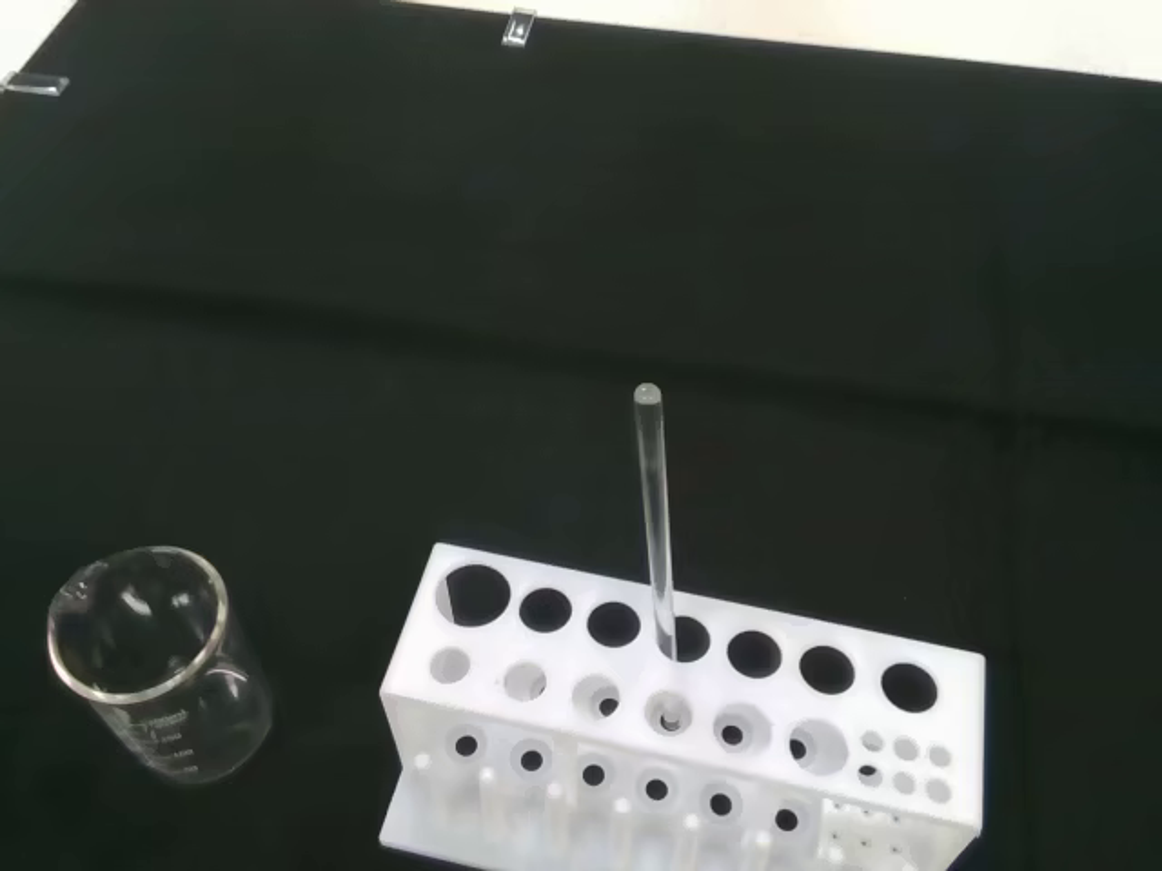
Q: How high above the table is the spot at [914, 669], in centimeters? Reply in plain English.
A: The spot at [914, 669] is 8.3 centimetres above the table.
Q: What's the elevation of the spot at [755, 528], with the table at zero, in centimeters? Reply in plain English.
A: Measured up from the table, the spot at [755, 528] is at 0.0 centimetres.
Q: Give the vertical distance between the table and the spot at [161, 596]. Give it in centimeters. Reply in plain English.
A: Relative to the table, the height of the spot at [161, 596] is 6.9 centimetres.
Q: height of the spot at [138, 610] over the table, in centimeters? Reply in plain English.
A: Measured up from the table, the spot at [138, 610] is at 6.5 centimetres.
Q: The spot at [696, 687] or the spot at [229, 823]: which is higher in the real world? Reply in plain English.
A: The one that's higher is the spot at [696, 687].
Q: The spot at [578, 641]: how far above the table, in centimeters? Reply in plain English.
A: The spot at [578, 641] is 8.6 centimetres above the table.
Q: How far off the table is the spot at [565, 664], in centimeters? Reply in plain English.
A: The spot at [565, 664] is 8.5 centimetres above the table.
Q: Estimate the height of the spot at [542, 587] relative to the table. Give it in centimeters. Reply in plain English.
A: The spot at [542, 587] is 8.5 centimetres above the table.
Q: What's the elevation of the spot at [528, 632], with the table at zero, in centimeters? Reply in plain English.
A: Relative to the table, the height of the spot at [528, 632] is 8.6 centimetres.
